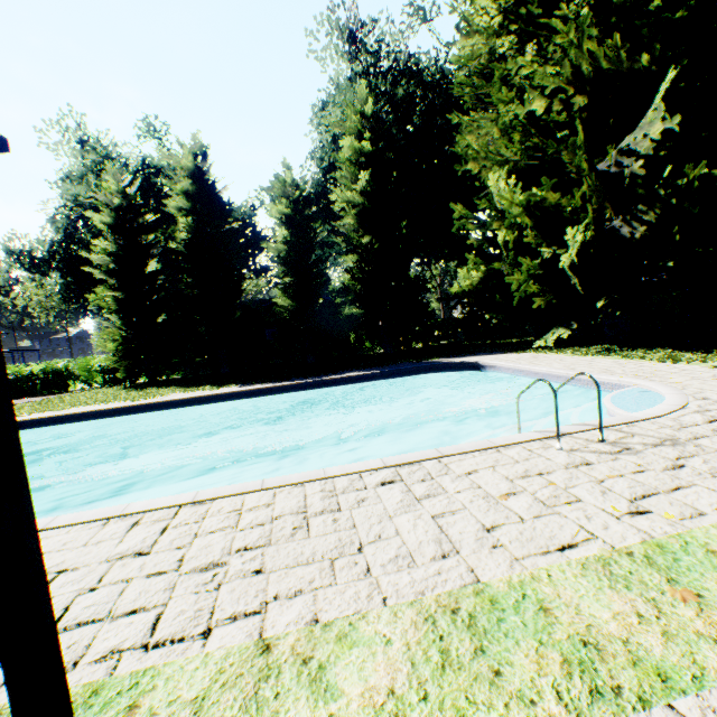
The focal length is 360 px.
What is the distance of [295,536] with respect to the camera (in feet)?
11.5

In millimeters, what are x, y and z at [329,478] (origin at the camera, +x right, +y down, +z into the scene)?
(-380, 1604, 4773)

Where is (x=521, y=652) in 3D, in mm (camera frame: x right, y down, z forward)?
(940, 1695, 2066)

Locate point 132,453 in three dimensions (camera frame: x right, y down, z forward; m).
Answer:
(-8.58, 3.60, 13.63)

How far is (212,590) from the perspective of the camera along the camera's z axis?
286cm

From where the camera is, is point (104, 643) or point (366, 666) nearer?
point (366, 666)

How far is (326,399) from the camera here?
14.9 m

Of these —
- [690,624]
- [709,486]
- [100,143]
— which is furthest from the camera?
[100,143]

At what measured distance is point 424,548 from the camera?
310 cm

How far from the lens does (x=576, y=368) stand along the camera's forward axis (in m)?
10.9

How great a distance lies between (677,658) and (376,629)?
166 cm

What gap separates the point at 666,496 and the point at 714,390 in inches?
205

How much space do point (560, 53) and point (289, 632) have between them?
21.9m

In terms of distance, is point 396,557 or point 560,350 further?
point 560,350

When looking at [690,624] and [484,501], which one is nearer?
[690,624]

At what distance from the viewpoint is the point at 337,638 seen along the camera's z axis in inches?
90.6

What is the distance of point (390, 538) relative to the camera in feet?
10.8

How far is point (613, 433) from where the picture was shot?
5.28 meters

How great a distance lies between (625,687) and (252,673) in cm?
201

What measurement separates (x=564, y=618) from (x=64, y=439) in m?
16.4

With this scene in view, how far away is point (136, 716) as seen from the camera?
1.95 metres

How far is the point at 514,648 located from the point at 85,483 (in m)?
16.1

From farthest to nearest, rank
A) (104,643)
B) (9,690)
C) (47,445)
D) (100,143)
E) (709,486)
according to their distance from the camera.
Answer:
1. (100,143)
2. (47,445)
3. (709,486)
4. (104,643)
5. (9,690)
